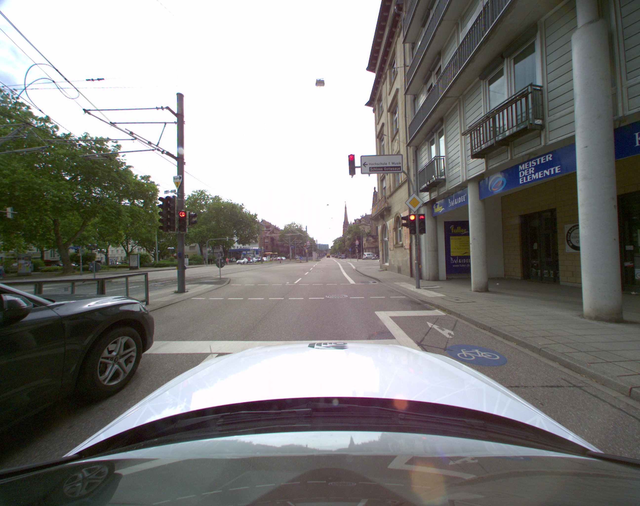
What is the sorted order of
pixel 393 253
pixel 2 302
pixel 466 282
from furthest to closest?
1. pixel 393 253
2. pixel 466 282
3. pixel 2 302

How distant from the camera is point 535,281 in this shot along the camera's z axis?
33.3ft

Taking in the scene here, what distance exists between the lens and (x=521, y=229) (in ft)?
36.4

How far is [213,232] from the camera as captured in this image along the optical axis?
222 feet

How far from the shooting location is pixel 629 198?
802 centimetres

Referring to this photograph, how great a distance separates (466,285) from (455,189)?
3.97 m

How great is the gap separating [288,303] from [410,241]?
8951 millimetres

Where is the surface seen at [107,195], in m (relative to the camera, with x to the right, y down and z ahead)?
(-26.44, -6.78, 29.23)

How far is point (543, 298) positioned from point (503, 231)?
6.39 meters

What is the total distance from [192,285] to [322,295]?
710 cm

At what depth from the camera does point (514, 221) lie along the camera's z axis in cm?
1137

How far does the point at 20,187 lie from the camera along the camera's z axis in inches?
873

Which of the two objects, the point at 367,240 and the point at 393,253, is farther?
the point at 367,240

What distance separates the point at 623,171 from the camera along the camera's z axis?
23.4ft

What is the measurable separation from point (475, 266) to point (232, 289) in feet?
31.5

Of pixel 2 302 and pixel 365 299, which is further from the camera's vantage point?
pixel 365 299

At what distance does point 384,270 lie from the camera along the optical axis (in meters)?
20.0

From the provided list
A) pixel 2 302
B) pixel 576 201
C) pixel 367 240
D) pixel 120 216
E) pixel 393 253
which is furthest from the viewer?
pixel 367 240

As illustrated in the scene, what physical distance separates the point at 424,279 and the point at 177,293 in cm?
1130

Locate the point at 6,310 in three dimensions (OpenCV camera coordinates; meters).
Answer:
(-2.42, 0.44, 1.82)

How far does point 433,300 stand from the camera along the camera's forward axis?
7.05 meters

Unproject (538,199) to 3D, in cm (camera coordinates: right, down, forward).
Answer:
(895, -215, 999)

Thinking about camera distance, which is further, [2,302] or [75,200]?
[75,200]
